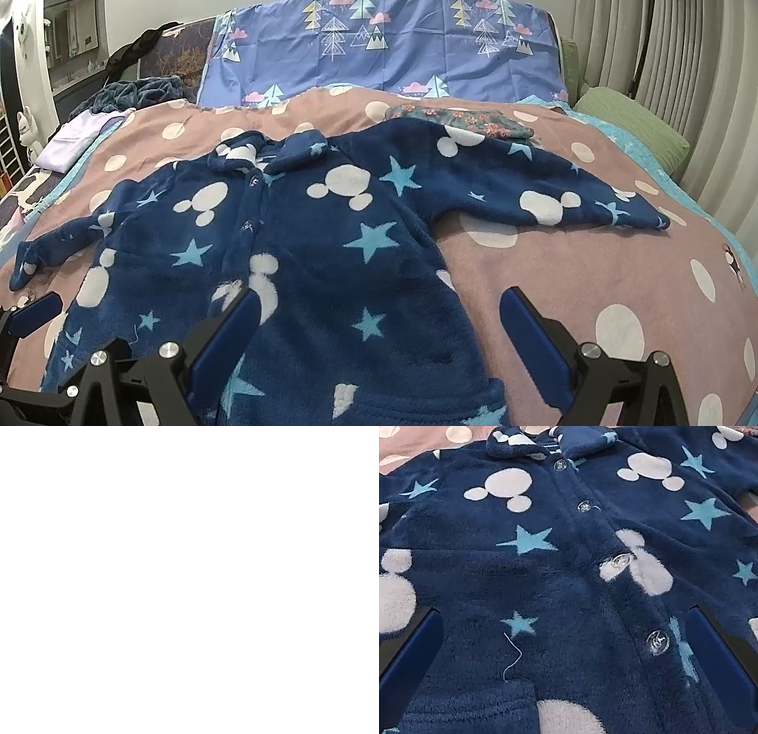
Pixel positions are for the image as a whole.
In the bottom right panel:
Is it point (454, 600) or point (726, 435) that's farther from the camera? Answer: Point (726, 435).
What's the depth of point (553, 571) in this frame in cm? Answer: Roughly 23.8cm.
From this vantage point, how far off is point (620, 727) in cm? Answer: Roughly 15.9cm.
